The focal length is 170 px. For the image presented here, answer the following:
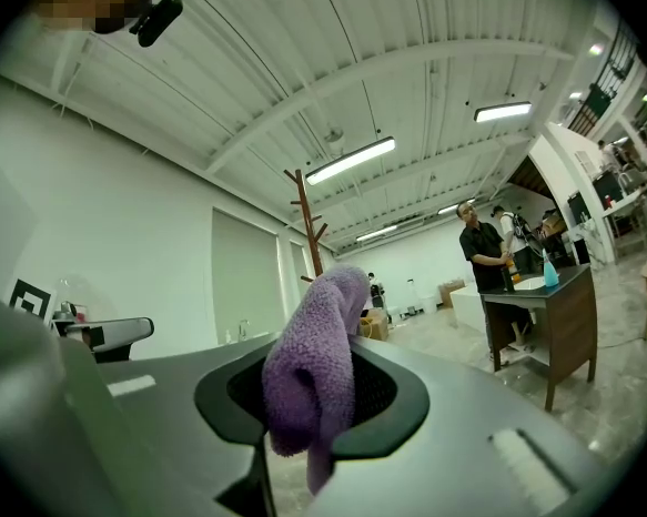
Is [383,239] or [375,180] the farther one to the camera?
[383,239]

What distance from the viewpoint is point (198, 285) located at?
4.517ft

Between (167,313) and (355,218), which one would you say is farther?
(355,218)

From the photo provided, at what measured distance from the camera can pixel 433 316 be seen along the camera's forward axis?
11.841 feet

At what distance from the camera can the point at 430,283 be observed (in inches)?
168.94

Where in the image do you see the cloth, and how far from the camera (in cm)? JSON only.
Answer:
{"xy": [312, 363], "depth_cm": 5.8}

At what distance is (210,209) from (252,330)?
62.37 inches

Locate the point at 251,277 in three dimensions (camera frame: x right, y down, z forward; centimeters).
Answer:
(-99.5, 27.4, 218.7)

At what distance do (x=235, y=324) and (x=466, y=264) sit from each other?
5493mm

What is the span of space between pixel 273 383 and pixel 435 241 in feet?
17.455

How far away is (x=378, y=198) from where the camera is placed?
3328 mm

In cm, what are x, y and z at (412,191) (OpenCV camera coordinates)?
(197.7, -147.1, 331.7)

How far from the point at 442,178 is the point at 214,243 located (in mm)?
4318

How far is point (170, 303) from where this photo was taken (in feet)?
3.538

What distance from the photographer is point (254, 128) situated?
1263 millimetres

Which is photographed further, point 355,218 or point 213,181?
point 355,218

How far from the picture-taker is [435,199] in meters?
3.647

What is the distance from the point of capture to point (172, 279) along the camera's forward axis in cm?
115.4
